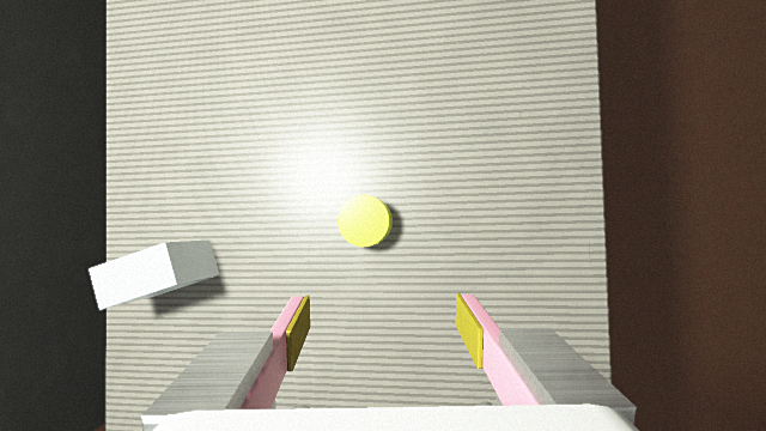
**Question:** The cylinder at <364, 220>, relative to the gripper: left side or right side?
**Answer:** Left, no doubt.

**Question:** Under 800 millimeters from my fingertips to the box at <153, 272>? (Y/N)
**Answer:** Y.

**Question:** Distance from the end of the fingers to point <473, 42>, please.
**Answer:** Estimated at 38.3 centimeters.

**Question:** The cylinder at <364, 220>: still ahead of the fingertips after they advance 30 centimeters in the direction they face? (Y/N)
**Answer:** N.

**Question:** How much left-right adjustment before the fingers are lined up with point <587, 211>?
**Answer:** 23.0 centimeters right to line up with point <587, 211>.

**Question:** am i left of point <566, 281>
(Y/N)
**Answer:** Y.

